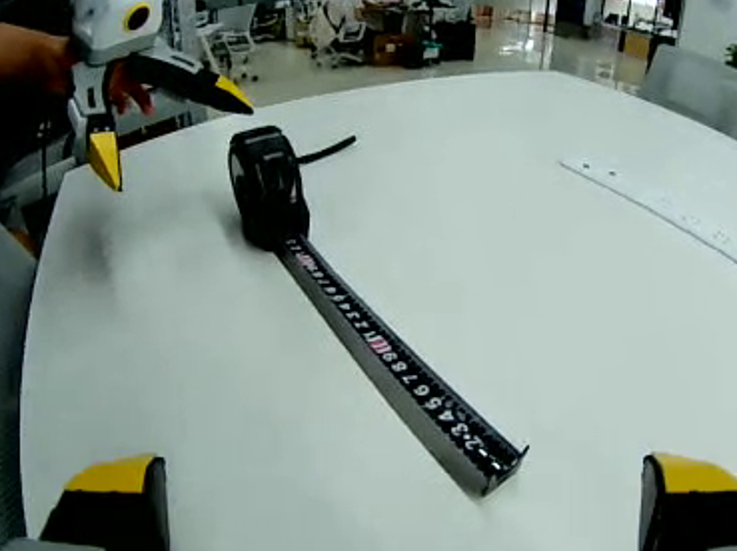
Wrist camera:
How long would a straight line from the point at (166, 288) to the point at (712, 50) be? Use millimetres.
My estimate is 5949 millimetres.
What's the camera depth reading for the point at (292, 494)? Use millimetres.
It's 175 millimetres away.
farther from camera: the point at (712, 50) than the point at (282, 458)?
yes
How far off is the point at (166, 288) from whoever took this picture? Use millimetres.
296 millimetres from the camera.
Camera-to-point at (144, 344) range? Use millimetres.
The point at (144, 344) sits about 251 millimetres away.
